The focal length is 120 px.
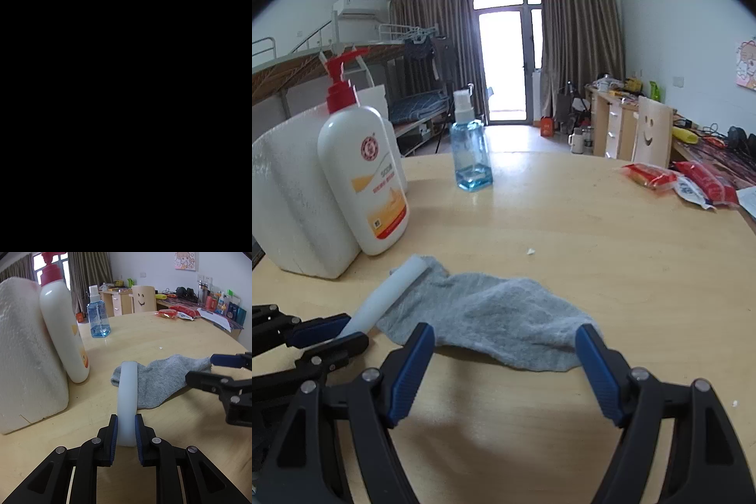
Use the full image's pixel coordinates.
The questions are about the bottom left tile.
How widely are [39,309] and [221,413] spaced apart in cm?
25.4

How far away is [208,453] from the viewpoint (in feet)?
0.287

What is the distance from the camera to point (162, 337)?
259mm

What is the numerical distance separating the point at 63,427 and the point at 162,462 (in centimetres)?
12.1

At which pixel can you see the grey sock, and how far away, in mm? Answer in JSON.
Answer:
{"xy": [160, 378], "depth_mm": 155}

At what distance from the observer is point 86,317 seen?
281.3 centimetres

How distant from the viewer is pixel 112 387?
0.163 metres

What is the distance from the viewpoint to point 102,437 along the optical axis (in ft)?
0.275

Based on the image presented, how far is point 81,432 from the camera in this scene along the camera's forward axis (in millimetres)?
119

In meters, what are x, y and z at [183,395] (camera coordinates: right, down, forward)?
(0.078, 0.022, 0.145)

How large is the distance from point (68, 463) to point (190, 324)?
0.450 metres

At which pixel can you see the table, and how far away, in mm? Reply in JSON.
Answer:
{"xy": [163, 339], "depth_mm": 251}

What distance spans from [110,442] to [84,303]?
3245 millimetres

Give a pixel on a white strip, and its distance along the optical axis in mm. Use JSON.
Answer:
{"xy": [127, 395], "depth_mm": 135}

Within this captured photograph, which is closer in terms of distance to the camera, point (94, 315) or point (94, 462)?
point (94, 462)

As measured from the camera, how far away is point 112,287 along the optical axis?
6.470ft

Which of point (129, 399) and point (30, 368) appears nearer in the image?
point (30, 368)

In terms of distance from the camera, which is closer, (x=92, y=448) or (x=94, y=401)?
(x=92, y=448)

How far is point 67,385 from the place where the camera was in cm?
15.3

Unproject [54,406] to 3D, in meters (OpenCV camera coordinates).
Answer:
(-0.087, 0.033, 0.124)
